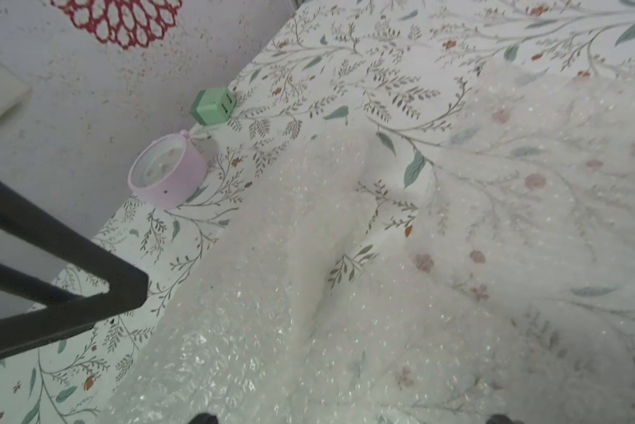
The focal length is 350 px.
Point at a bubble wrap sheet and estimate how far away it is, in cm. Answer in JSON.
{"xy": [608, 291], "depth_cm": 21.5}
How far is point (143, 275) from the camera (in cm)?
15.9
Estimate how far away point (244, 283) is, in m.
0.214
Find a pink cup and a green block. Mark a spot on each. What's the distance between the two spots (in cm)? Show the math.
Pink cup: pixel (168, 171), depth ≈ 41.0 cm
Green block: pixel (212, 106), depth ≈ 45.0 cm
Gap across the image ≈ 9.3 cm
Depth gap = 45.0 - 41.0 = 4.0 cm
Distance = √(gap across the image² + depth gap²) = √(9.3² + 4.0²) = 10.1 cm
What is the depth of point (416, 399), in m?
0.221
